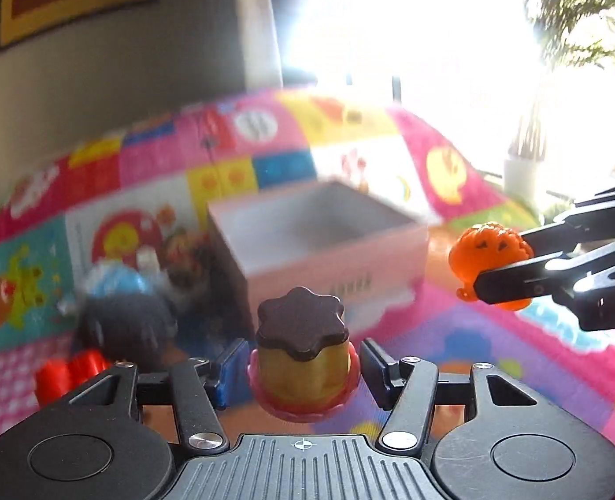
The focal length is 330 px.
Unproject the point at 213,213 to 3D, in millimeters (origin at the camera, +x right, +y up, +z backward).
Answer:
(-114, 45, -390)

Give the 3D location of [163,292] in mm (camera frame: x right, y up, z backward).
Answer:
(-165, -48, -351)

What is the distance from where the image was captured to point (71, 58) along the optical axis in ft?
2.797

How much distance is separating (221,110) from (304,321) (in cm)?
52.7

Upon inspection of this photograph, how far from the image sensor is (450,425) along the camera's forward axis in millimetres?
188

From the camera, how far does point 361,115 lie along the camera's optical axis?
0.586 metres

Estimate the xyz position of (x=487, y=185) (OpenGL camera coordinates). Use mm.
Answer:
(403, 147, -650)

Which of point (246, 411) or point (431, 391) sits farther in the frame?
point (246, 411)

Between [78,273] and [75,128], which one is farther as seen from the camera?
[75,128]

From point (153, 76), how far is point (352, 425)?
1.321m

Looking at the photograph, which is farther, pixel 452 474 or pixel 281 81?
pixel 281 81

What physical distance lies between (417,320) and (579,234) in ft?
0.579

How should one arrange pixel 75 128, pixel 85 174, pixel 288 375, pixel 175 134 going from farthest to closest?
1. pixel 75 128
2. pixel 175 134
3. pixel 85 174
4. pixel 288 375

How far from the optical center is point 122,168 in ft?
1.415

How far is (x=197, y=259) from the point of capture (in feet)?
1.319

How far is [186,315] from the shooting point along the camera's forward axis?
0.335 m

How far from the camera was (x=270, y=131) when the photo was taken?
515 millimetres

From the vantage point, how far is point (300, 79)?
0.790 meters

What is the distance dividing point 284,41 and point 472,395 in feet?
2.964

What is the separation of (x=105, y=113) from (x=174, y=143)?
0.859 metres

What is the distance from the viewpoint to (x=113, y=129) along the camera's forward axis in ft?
3.438

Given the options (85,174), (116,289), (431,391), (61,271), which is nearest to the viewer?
(431,391)

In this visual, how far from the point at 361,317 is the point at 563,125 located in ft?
6.415
